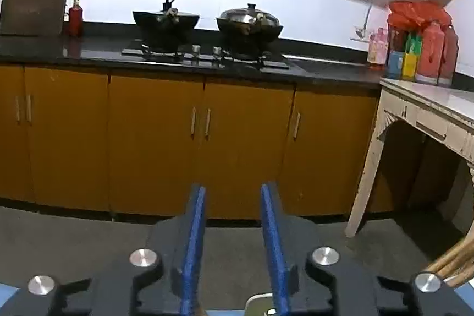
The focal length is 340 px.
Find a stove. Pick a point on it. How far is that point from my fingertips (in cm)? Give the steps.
Where the fingertips would meet: pixel (233, 199), depth ~ 13.1 cm
Stove: pixel (193, 55), depth ~ 145.6 cm
Ahead = object depth - fingertip depth = 145.6 - 13.1 = 132.5 cm
Right of the fingertips ~ -17.6 cm
Down from the fingertips ~ -27.6 cm
Total distance = sqrt(ahead**2 + right**2 + down**2) = sqrt(132.5**2 + (-17.6)**2 + (-27.6)**2) = 136.5 cm
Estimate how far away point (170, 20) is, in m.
1.42
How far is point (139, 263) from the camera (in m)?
0.07
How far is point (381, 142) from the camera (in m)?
1.44
